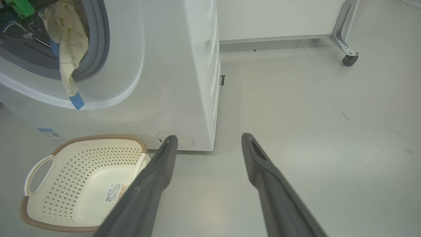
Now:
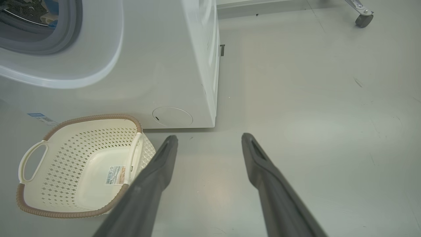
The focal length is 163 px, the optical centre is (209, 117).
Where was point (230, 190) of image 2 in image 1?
[225, 212]
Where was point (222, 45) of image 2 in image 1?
[223, 76]
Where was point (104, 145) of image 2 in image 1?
[107, 163]
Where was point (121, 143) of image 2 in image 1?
[124, 162]
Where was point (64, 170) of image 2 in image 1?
[66, 185]
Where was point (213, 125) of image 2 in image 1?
[211, 149]
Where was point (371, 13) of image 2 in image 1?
[356, 54]
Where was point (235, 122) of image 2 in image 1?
[232, 147]
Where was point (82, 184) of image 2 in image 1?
[82, 200]
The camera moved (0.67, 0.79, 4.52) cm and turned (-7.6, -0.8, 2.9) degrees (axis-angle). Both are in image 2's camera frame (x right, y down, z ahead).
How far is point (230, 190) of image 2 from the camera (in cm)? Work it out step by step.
Match in image 1: (225, 212)
Lens distortion: small
Without the rotation = (225, 212) rotated by (7.6, 0.8, -2.9) degrees = (230, 184)
Parallax in y = 184 - 190 = -6 px, too small to triangulate
Depth ≈ 40.1 cm
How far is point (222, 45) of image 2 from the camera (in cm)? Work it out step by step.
Match in image 1: (223, 76)
Lens distortion: small
Without the rotation = (223, 76) rotated by (7.6, 0.8, -2.9) degrees = (223, 51)
Parallax in y = 51 - 45 = 6 px, too small to triangulate
Depth ≈ 70.9 cm
